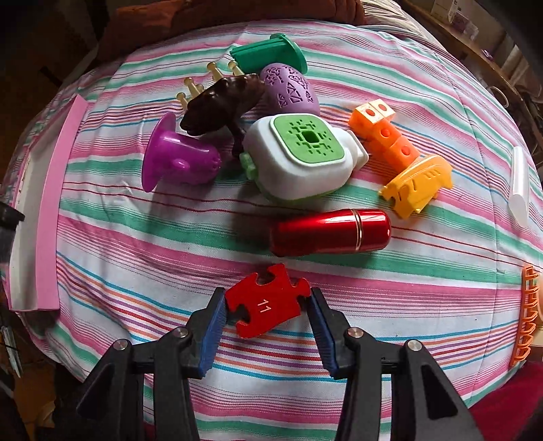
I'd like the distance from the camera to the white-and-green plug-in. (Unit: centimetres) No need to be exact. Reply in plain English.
It's about 10 cm away.
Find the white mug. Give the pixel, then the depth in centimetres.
I can't find the white mug in this picture.
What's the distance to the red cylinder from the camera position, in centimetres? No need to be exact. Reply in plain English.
11 cm.
